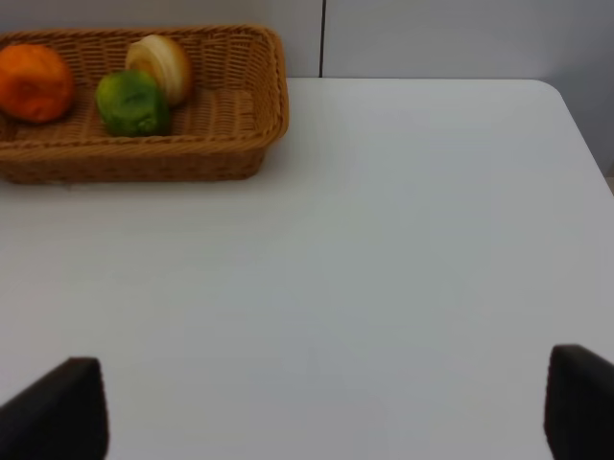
- Estimate the camera's range to the point at column 127, row 311.
- 450 millimeters
- When you look at this photo, can you tell me which of the two, the tan basket at column 260, row 106 or the point at column 393, row 301, is positioned farther away from the camera that took it?
- The tan basket at column 260, row 106
- please estimate depth for the point at column 555, row 231
- 519 millimeters
- Of the two, the point at column 208, row 295 and the point at column 162, row 202, which one is farther back?
- The point at column 162, row 202
- Say how far the tan basket at column 260, row 106 is from the point at column 162, row 202.
- 146 millimeters
- Roughly how far is the point at column 393, row 301 from the point at column 127, row 311 in the actual scene?
- 209 millimeters
- how far away is the point at column 82, row 223 from the point at column 555, row 231
- 420 millimeters
